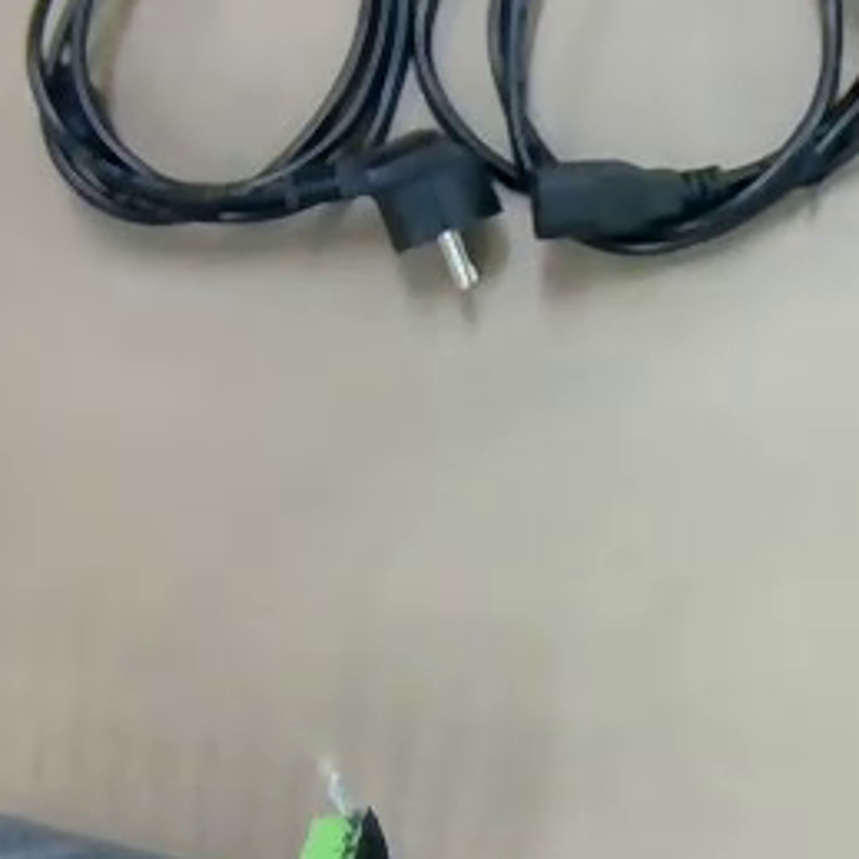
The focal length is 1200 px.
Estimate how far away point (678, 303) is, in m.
0.379
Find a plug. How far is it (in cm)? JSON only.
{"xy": [429, 190], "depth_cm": 35.9}
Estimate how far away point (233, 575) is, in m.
0.396
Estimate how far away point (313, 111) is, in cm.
40.4
